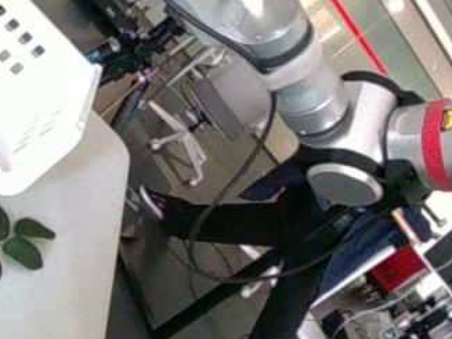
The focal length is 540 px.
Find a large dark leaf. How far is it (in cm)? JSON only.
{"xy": [24, 252], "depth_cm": 58.8}
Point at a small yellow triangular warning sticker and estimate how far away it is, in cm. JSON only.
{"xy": [449, 119], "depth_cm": 49.9}
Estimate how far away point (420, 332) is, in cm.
271.6
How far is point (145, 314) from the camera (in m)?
2.161
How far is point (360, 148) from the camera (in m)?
0.534
